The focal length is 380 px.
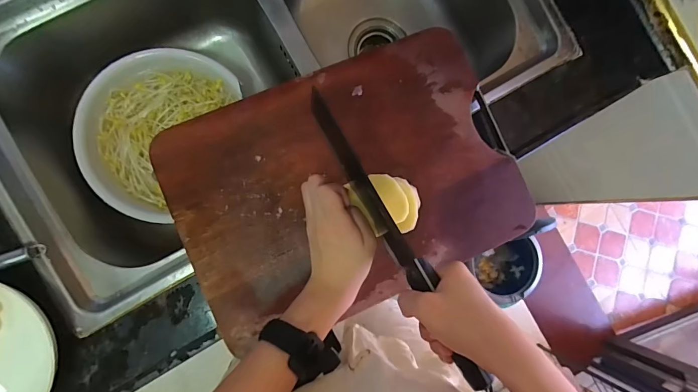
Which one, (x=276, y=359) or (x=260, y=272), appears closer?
(x=276, y=359)

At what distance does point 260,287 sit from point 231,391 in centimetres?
12.8

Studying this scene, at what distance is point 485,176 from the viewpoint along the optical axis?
461 mm

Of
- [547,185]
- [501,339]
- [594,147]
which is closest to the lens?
[501,339]

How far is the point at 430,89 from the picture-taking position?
47.0 cm

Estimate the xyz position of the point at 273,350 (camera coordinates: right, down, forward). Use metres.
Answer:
(-0.066, 0.134, 0.330)

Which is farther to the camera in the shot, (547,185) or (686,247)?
(686,247)

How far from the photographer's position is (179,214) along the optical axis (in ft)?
1.377

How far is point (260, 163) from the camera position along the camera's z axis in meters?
0.438

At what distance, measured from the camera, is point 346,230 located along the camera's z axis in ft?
1.158

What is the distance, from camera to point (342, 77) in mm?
463

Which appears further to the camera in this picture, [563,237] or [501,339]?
[563,237]

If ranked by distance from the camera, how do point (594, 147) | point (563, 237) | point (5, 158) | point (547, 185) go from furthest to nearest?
point (563, 237)
point (547, 185)
point (594, 147)
point (5, 158)

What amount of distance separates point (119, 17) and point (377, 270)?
56.6 cm

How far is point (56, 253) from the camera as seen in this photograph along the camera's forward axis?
1.405ft

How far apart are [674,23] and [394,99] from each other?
0.366 m

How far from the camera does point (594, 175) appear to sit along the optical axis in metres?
0.755

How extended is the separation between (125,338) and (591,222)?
1567 millimetres

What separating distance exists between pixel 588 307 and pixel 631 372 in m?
0.233

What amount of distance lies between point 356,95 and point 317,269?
0.214 m

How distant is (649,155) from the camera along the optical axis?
62.1 centimetres

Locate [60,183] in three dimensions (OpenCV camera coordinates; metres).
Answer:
(-0.371, -0.016, 0.487)

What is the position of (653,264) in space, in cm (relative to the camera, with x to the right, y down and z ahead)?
(120.4, 27.1, 150.1)
